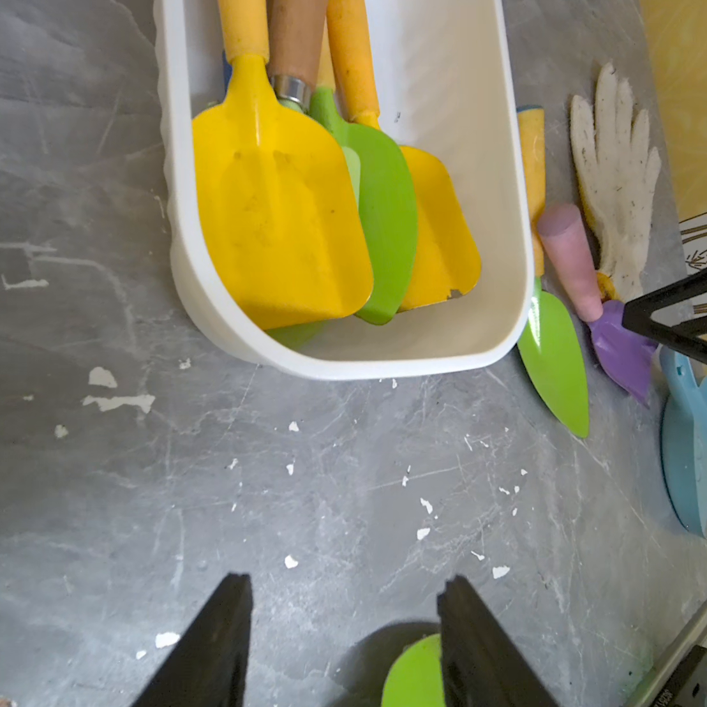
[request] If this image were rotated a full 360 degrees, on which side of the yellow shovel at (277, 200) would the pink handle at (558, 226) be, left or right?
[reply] right
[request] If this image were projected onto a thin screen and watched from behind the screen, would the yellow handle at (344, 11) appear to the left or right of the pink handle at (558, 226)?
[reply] right
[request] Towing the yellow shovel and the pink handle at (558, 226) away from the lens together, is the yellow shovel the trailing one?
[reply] yes
